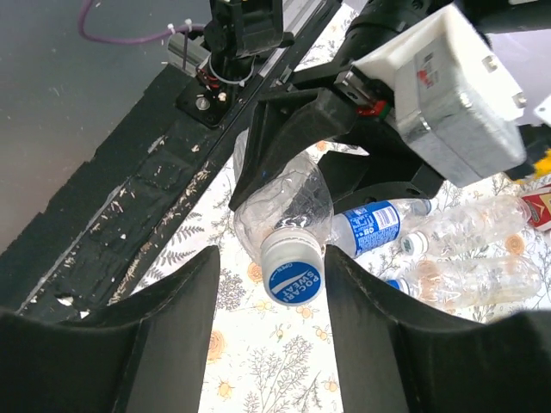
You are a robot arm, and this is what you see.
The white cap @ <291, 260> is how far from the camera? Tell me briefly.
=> Depth: 15.4 centimetres.
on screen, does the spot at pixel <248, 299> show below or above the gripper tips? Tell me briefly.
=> In the photo, the spot at pixel <248, 299> is below the gripper tips.
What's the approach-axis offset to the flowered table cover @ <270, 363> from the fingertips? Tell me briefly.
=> Around 3.9 centimetres to go.
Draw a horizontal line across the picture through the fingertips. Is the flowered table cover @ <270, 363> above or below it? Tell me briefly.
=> In the picture, the flowered table cover @ <270, 363> is below the fingertips.
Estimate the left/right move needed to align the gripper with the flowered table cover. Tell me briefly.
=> Around 0.5 centimetres to the left.
